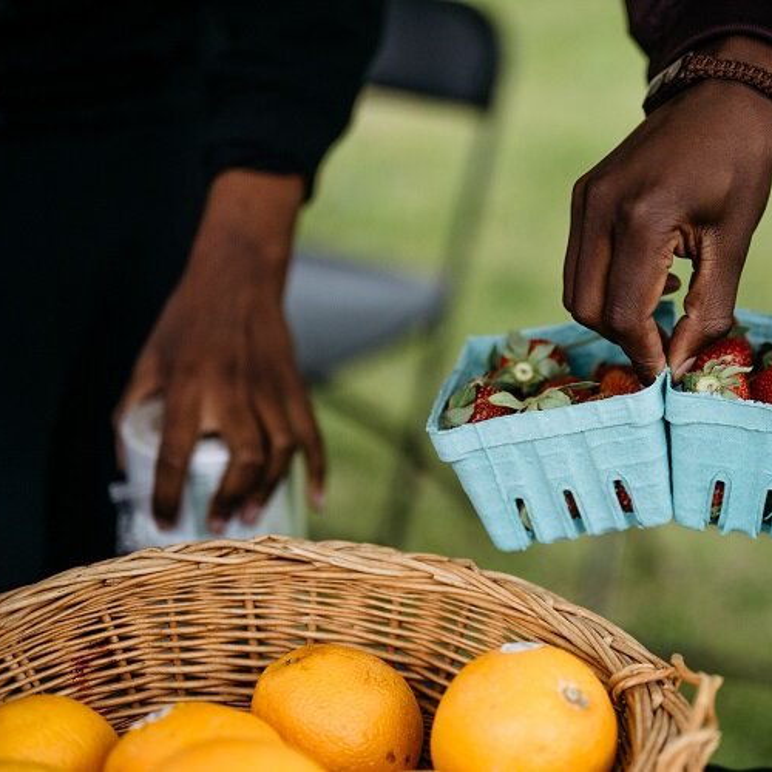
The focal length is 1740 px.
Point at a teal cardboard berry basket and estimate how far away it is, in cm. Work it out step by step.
Pixel: (559, 454)
Opposite edges: (426, 430), (667, 470)
Apparent span = sqrt((667 - 426)**2 + (470 - 430)**2) = 244 px
True span ~ 10.9 cm
Depth = focal length * true span / apparent span = 1740 * 10.9 / 244 = 77.7 cm
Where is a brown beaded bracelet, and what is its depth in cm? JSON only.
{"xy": [738, 74], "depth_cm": 77.4}
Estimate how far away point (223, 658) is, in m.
0.802
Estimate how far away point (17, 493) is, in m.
1.068
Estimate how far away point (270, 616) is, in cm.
80.9
